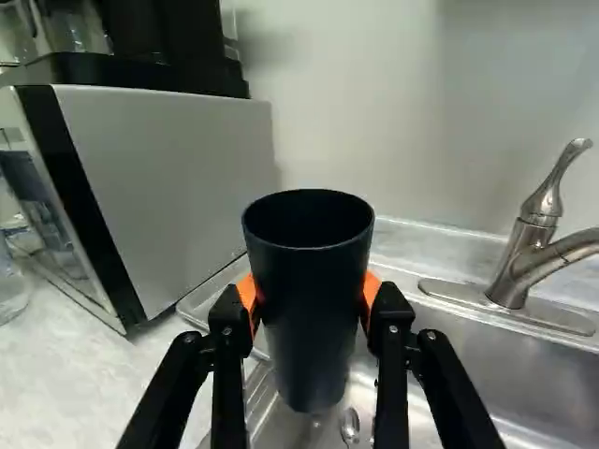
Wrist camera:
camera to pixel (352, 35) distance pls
0.409m
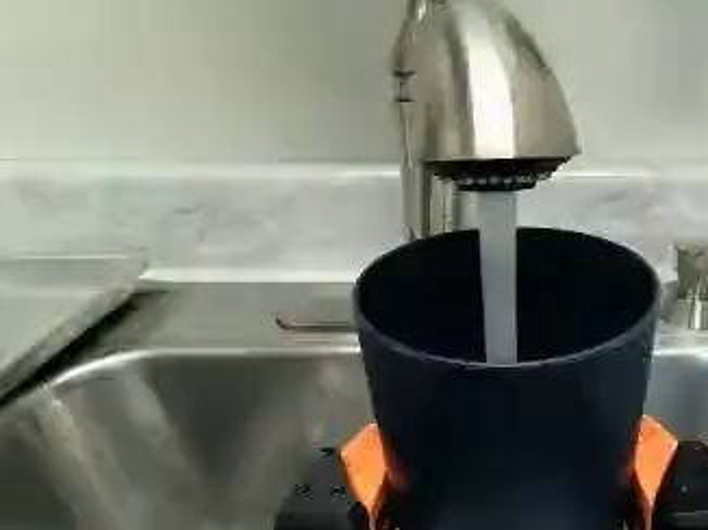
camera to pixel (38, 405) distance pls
0.391m
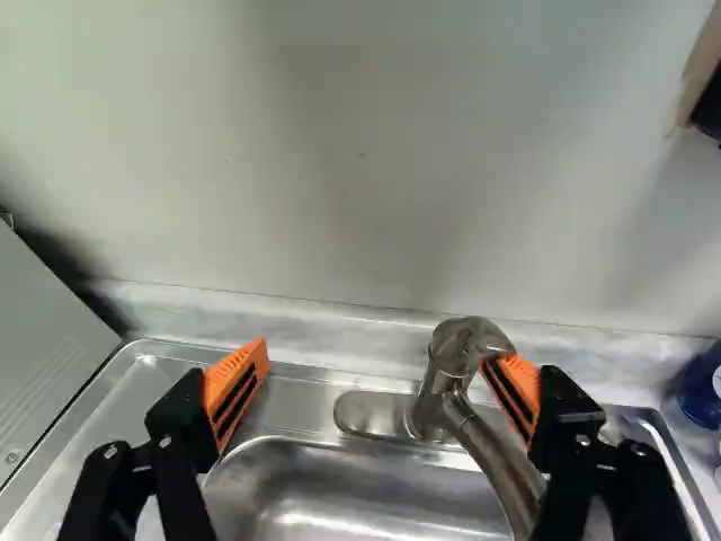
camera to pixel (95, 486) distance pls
0.088m
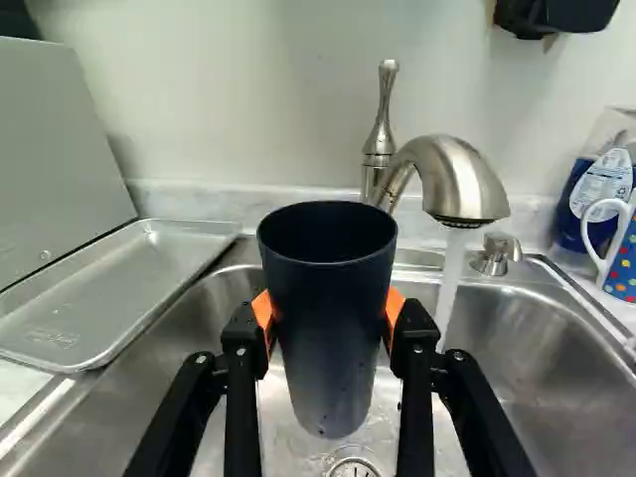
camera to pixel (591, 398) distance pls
0.256m
